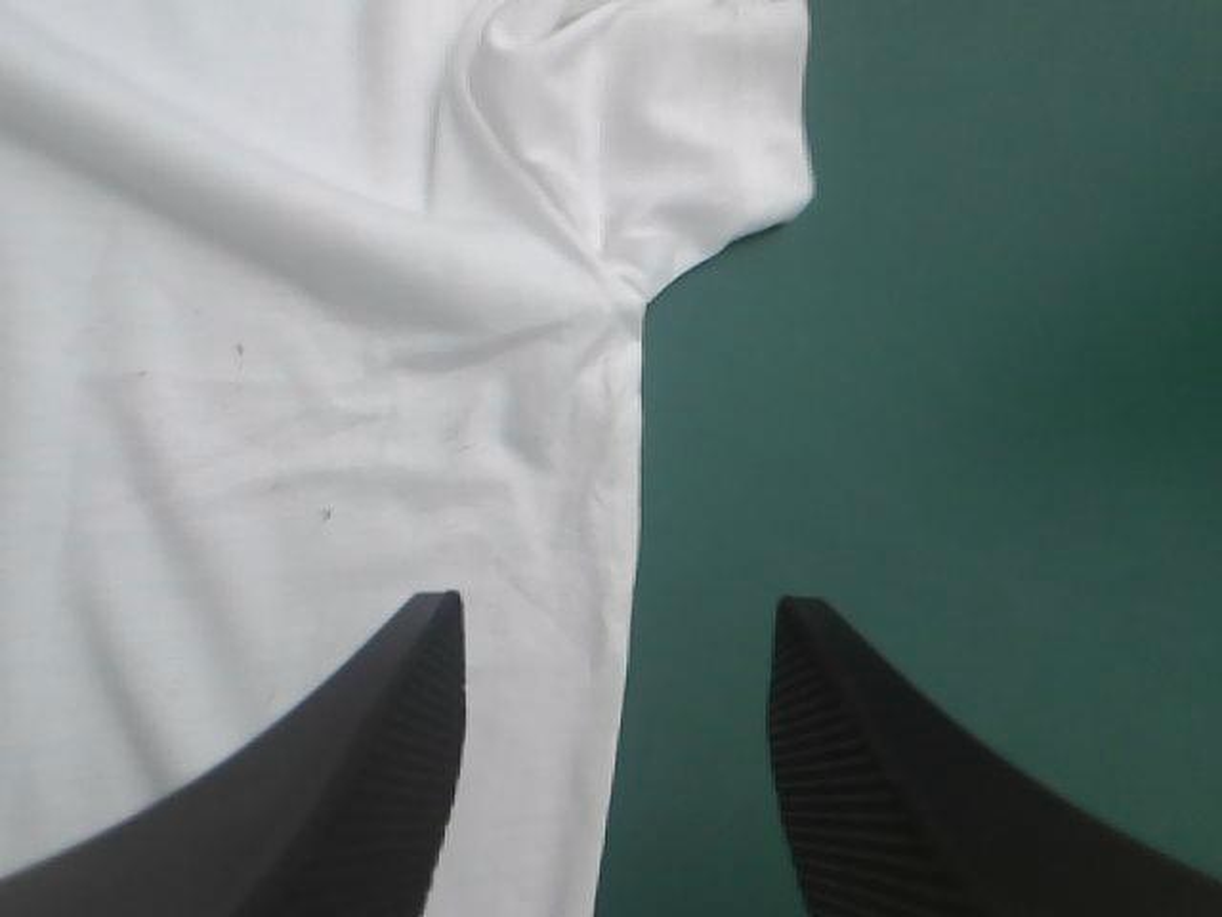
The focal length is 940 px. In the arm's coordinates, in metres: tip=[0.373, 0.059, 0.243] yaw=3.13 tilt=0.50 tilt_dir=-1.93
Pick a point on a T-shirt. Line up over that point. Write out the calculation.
T-shirt: at (337, 256)
Spot straight below the gripper: (510, 579)
Offset right in the picture: about -0.054 m
Offset up in the picture: about 0.092 m
Picture right, in the arm's axes = (cos(yaw), sin(yaw)) = (cos(3.13), sin(3.13)) = (-1.000, 0.012)
Picture up, in the arm's axes = (-sin(yaw), cos(yaw)) = (-0.012, -1.000)
Move = offset right * picture right + offset up * picture up = -0.054 * (-1.000, 0.012) + 0.092 * (-0.012, -1.000) = (0.053, -0.093) m
New position = tip + move = (0.373, 0.059) + (0.053, -0.093) = (0.426, -0.034) m
Length of the move = sqrt(0.053^2 + (-0.093)^2) = 0.107 m
Lined up before the move (within 0.02 m)? 0.107 >= 0.02, so no
